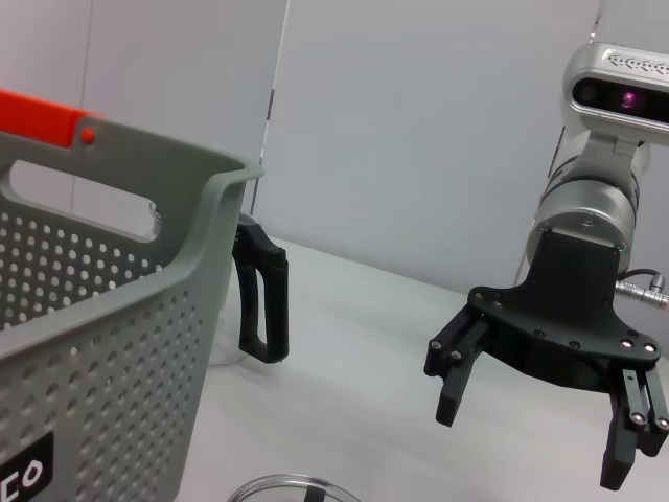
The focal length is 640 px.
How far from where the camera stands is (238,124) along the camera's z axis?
0.83m

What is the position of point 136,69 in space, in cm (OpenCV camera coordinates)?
(-18.3, -17.8, 61.4)

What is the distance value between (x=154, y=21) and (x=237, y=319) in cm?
29.9

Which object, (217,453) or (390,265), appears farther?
(390,265)

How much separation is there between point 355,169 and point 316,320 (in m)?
0.30

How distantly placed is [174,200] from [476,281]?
0.60 meters

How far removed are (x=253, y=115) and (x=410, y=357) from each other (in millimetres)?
420

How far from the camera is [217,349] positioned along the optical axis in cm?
53.3

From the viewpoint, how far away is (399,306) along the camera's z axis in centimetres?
74.3

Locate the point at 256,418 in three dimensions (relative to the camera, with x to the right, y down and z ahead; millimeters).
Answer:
(-50, 115, 450)

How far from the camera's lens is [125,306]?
216 millimetres

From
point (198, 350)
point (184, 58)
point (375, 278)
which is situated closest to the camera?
point (198, 350)

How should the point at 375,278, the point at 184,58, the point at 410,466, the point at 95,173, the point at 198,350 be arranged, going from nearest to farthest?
the point at 198,350
the point at 95,173
the point at 410,466
the point at 184,58
the point at 375,278

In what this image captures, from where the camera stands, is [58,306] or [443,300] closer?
[58,306]

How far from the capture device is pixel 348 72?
33.24 inches

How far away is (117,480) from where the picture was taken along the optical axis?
263 mm

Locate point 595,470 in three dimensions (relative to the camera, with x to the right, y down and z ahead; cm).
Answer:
(20.2, 16.2, 48.6)

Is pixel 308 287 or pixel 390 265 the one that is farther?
pixel 390 265

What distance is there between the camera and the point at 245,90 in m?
0.82

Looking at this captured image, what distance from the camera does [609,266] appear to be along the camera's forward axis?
1.153ft

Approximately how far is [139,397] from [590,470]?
14.52 inches

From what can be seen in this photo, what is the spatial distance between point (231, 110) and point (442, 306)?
360 millimetres

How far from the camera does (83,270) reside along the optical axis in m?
0.38
